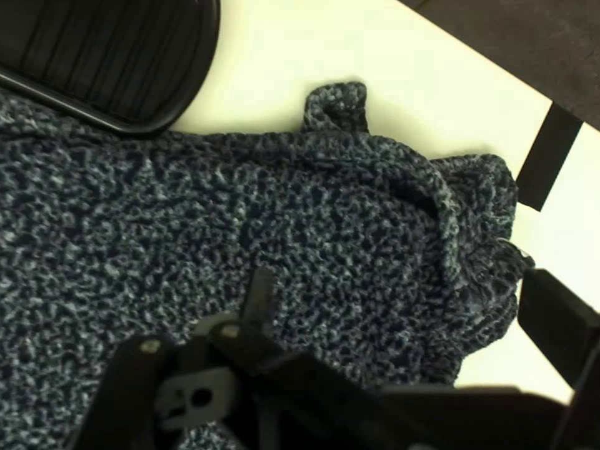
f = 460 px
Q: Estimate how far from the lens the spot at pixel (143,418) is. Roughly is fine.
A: About 9cm
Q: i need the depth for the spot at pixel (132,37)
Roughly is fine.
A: About 38cm
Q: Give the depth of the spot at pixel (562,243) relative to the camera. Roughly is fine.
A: About 53cm
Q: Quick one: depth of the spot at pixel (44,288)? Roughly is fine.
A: About 37cm
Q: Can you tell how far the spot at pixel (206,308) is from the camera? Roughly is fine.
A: About 38cm
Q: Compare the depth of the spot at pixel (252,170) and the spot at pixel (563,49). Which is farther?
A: The spot at pixel (563,49)
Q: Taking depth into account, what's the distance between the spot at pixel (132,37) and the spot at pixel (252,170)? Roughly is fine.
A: About 15cm
